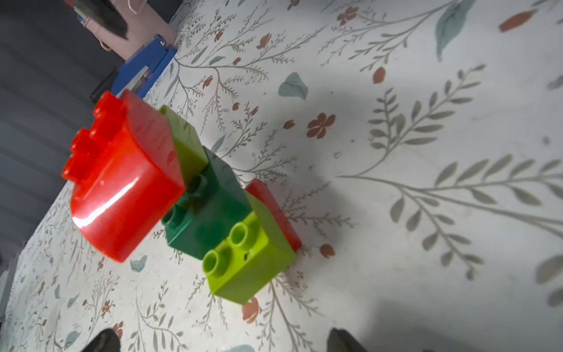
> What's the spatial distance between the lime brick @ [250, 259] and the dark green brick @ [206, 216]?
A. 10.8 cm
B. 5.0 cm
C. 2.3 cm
C
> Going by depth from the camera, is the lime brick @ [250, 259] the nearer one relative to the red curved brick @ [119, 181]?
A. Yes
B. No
B
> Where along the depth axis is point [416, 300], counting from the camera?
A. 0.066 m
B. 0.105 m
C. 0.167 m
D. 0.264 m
B
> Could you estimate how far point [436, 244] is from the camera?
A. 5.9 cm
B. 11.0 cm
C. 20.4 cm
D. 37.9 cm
B
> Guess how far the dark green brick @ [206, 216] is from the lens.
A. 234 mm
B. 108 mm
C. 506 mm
B
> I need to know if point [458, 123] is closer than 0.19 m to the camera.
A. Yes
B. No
A
